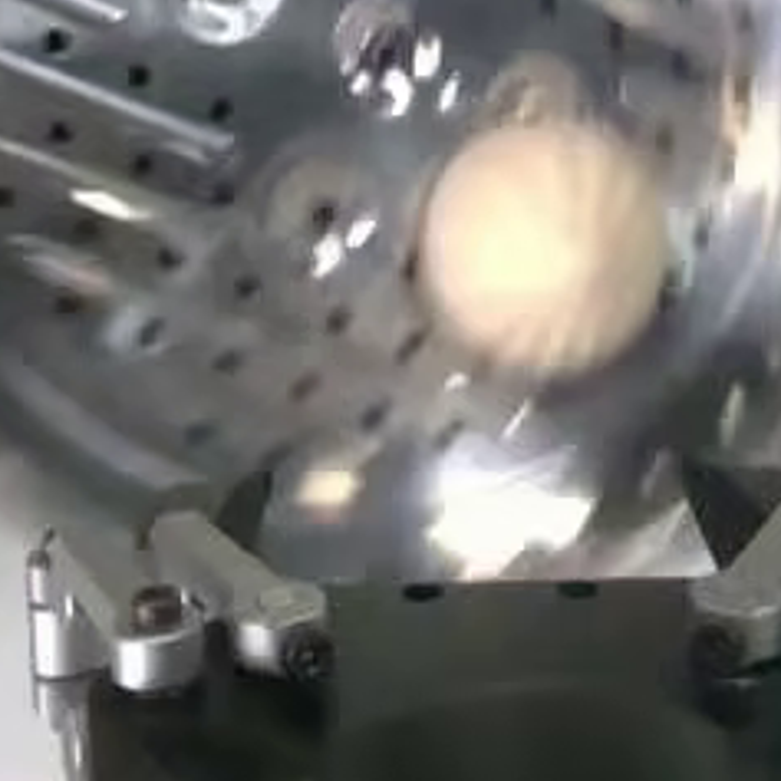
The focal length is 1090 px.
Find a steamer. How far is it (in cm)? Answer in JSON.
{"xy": [149, 24], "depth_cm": 30.7}
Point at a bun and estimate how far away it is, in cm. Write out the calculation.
Pixel: (545, 248)
Endpoints: (467, 347), (625, 140)
Apparent span = sqrt((625 - 467)^2 + (347 - 140)^2) = 260 px
True span ≈ 7.2 cm
Depth = focal length * true span / apparent span = 1090 * 7.2 / 260 = 30.2 cm
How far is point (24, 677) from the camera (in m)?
0.468
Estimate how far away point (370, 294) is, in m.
0.328
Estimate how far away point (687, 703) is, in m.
0.140
